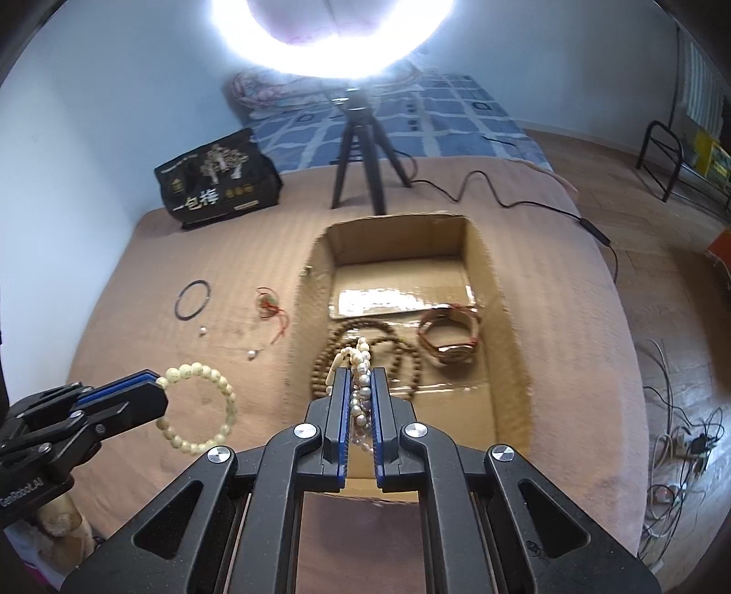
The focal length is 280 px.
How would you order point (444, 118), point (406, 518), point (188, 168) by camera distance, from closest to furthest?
point (406, 518) → point (188, 168) → point (444, 118)

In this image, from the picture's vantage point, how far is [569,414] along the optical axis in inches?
7.82

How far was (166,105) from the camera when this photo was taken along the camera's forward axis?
55.8cm

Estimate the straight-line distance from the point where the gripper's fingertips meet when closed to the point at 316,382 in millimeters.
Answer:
119

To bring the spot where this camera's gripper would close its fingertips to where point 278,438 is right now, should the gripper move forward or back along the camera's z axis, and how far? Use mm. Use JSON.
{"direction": "back", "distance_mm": 55}

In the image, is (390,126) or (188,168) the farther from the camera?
(390,126)

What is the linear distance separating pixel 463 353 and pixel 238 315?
0.895 ft

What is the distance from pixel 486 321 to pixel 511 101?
1.562m

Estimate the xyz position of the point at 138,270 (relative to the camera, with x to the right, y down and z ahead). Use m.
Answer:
(-0.479, -0.070, 0.465)

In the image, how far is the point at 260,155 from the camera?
0.401m

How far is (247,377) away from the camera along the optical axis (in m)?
0.288

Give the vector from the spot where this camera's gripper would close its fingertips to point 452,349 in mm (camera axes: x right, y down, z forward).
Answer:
(80, 4, 105)

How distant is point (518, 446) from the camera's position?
16.2 centimetres

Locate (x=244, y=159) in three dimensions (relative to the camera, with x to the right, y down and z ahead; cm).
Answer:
(-19.6, -24.4, 40.4)

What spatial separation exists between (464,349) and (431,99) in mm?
896

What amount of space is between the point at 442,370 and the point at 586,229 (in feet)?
1.119

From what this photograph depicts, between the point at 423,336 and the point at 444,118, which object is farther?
the point at 444,118

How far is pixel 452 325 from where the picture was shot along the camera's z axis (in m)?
0.273

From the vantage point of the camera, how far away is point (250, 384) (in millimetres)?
283

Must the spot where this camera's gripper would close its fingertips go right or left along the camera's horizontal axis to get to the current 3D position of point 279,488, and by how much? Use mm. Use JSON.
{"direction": "left", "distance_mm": 20}

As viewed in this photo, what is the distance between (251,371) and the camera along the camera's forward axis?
291mm

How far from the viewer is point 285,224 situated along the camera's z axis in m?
0.432

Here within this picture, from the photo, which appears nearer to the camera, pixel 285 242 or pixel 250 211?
pixel 285 242

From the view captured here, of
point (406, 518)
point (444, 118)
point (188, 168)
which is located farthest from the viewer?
point (444, 118)

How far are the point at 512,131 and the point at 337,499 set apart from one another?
2.665ft

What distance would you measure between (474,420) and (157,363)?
40.7 centimetres

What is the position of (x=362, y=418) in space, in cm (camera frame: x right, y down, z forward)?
(0.1, 4.8, 11.1)
